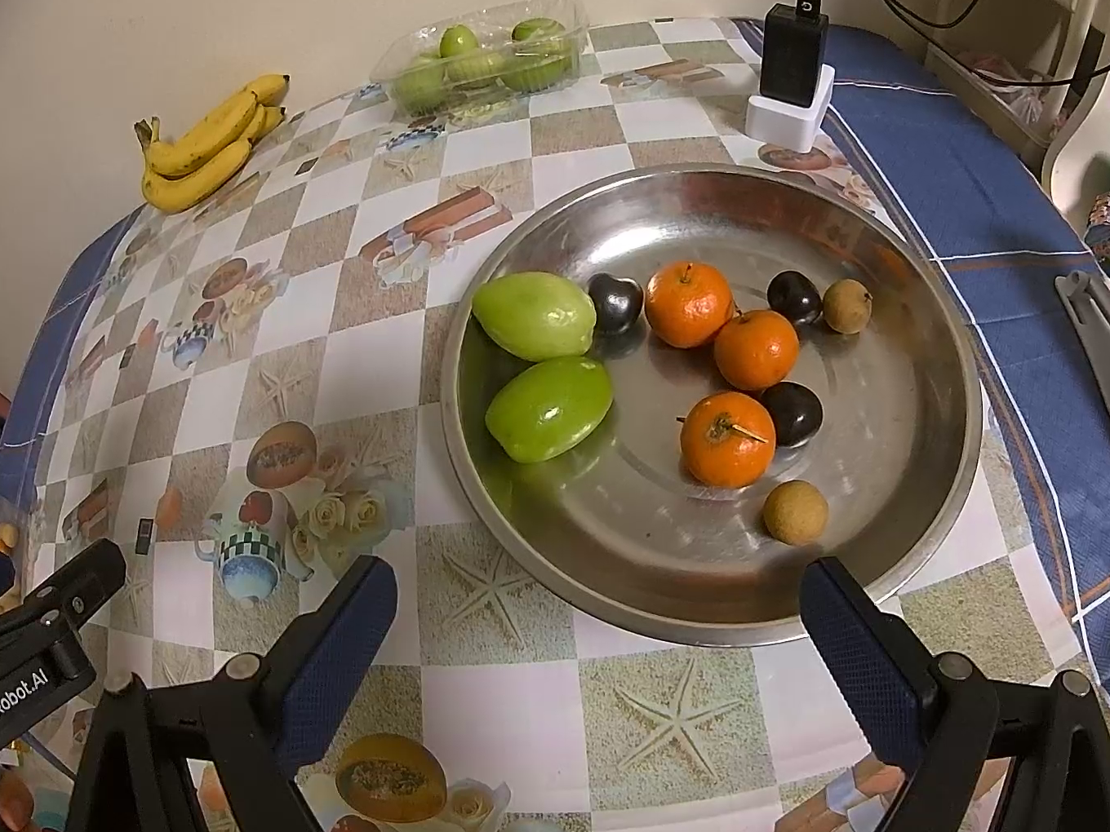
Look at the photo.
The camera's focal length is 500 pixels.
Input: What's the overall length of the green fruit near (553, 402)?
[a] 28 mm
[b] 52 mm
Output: [b]
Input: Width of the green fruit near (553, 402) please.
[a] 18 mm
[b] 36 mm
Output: [b]
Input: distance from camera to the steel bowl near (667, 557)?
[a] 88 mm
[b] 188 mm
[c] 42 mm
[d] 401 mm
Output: [b]
